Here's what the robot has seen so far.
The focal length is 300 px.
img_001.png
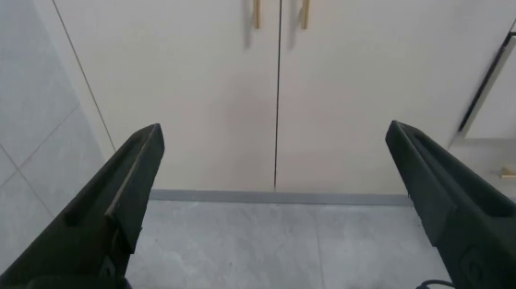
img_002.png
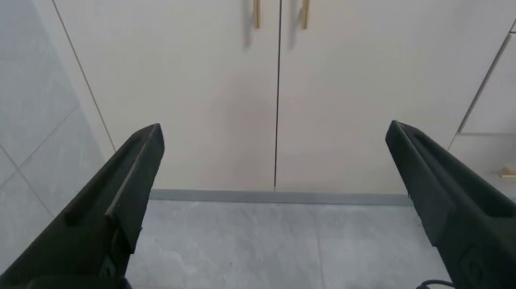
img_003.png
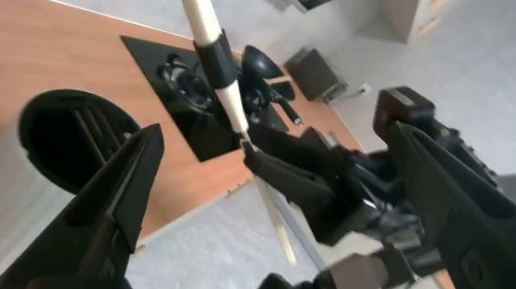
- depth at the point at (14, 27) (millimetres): 561
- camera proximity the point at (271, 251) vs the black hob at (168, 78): black hob at (168, 78)
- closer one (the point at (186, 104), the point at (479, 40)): point at (186, 104)
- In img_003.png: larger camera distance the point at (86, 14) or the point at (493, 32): point at (493, 32)
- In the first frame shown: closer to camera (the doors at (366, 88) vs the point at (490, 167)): doors at (366, 88)
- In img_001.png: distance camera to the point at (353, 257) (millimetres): 816
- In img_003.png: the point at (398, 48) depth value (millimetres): 1819
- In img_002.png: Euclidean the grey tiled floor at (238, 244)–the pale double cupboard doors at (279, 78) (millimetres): 494
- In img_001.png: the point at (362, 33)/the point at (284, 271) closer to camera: point at (362, 33)
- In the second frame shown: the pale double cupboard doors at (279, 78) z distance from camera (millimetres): 607
